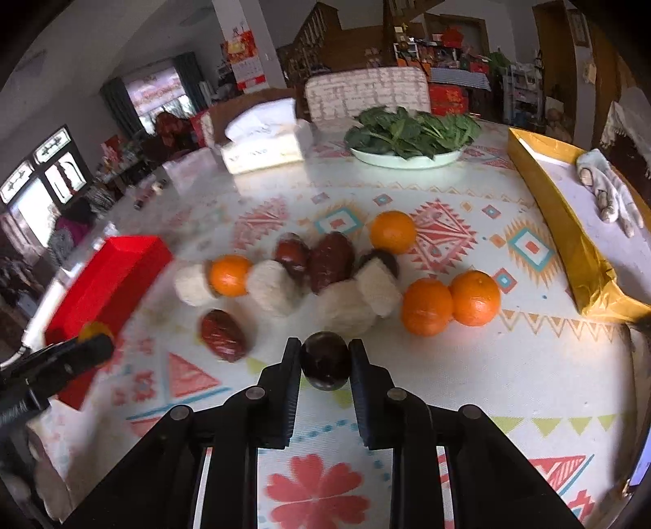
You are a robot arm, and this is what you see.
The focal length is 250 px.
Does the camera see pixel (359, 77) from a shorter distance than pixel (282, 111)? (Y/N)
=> N
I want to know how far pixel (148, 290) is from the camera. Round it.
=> 24 centimetres
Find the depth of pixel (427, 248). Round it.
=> 18 centimetres
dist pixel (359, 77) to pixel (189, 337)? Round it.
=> 85 centimetres
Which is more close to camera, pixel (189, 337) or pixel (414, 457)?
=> pixel (414, 457)
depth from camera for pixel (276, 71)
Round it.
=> 191 centimetres
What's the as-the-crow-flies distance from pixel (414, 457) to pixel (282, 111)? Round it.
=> 43 centimetres
